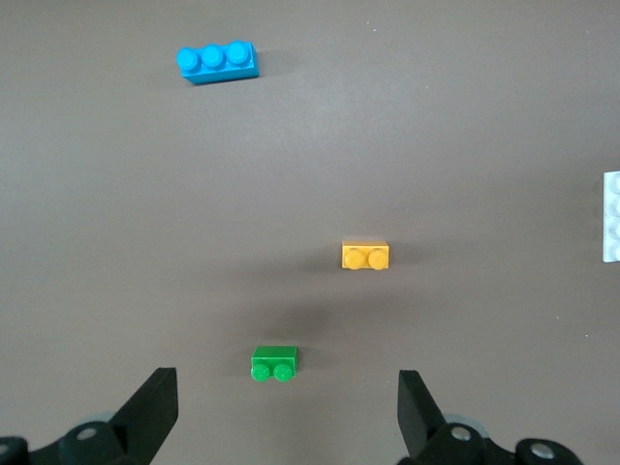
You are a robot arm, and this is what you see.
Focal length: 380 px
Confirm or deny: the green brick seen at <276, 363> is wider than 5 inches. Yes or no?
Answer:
No
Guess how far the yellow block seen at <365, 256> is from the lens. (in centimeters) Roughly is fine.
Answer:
50 centimeters
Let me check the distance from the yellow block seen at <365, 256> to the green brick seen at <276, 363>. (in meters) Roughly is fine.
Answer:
0.20 meters
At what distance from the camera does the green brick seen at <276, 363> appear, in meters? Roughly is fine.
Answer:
0.53 meters
